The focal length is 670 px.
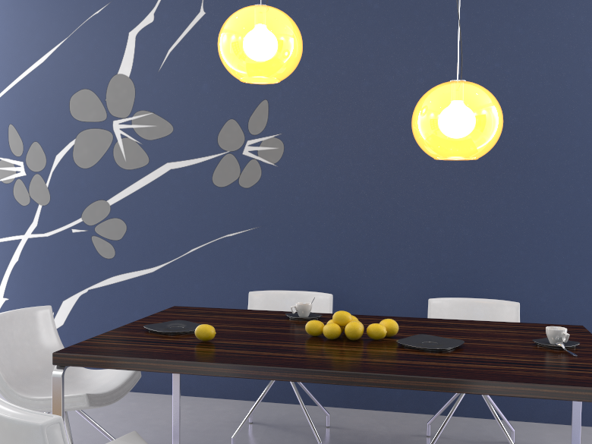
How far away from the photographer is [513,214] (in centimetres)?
410

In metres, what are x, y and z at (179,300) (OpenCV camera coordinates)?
(-0.79, 0.54, 4.60)

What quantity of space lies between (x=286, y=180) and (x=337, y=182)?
337 millimetres

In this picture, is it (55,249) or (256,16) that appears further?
(55,249)

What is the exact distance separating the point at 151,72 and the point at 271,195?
1182 mm

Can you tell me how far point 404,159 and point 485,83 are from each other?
67 centimetres

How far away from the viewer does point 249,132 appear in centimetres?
445

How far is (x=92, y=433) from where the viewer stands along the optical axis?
3867 mm

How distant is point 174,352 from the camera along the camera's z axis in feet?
8.20

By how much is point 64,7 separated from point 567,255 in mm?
3730

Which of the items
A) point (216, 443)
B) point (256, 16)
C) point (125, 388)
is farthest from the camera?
point (216, 443)

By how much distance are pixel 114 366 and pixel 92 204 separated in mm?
2502

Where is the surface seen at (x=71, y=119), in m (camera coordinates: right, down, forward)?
(-1.56, -0.71, 4.74)

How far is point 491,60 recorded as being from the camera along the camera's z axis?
4.10 m

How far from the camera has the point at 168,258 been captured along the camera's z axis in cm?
461

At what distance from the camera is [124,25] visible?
4.63 meters

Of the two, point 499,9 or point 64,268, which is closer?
point 499,9

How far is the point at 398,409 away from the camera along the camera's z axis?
4.29 metres

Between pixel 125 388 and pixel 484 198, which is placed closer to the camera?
pixel 125 388

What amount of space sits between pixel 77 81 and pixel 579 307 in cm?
363

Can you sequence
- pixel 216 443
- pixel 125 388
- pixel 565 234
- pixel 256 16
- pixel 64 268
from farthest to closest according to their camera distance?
pixel 64 268, pixel 565 234, pixel 216 443, pixel 125 388, pixel 256 16

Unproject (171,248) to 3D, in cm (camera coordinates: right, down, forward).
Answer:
(-85, 18, 460)

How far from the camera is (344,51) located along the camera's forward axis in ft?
14.1
